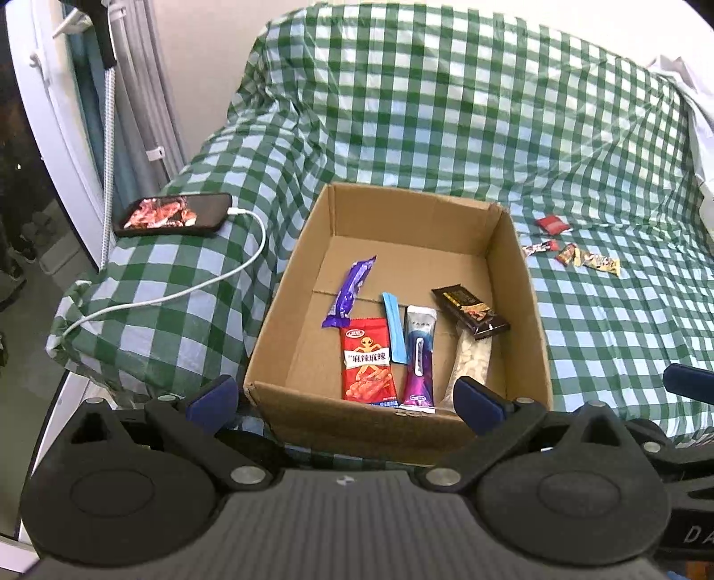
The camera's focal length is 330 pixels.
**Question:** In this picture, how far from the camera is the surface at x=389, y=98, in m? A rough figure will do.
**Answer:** 0.63 m.

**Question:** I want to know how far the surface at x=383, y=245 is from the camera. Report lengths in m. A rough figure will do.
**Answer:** 0.54 m.

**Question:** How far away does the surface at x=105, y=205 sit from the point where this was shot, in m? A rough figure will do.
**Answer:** 0.60 m.

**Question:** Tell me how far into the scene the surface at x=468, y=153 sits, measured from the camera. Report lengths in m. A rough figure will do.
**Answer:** 0.67 m.

